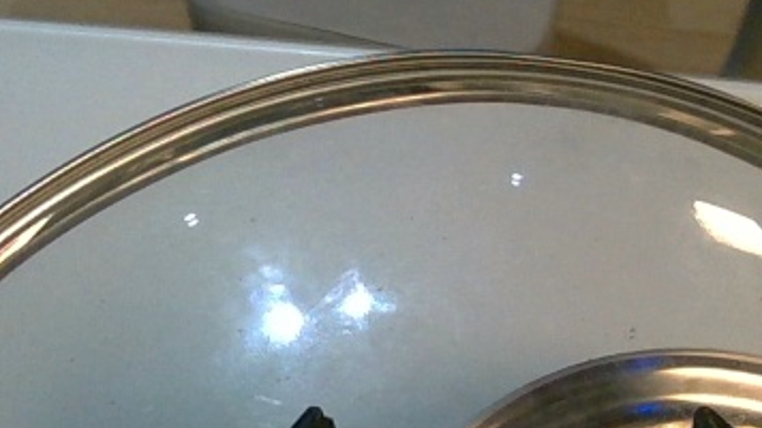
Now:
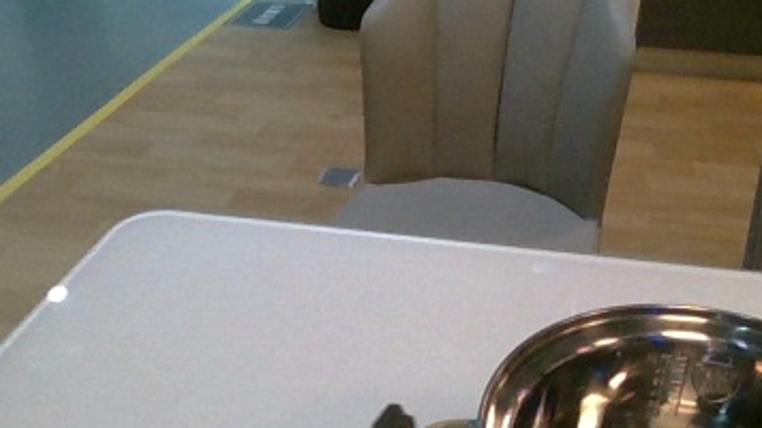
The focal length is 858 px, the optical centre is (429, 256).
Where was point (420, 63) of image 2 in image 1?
out of view
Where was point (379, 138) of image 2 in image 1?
out of view
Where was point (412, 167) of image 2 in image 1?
out of view
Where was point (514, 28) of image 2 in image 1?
out of view
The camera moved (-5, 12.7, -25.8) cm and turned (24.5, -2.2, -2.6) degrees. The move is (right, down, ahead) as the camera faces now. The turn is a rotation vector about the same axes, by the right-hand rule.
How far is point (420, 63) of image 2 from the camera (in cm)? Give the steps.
Match in image 1: out of view, so can't triangulate
Depth by eye ≈ 147.3 cm
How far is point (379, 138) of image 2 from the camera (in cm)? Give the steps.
Match in image 1: out of view, so can't triangulate
Depth by eye ≈ 153.2 cm
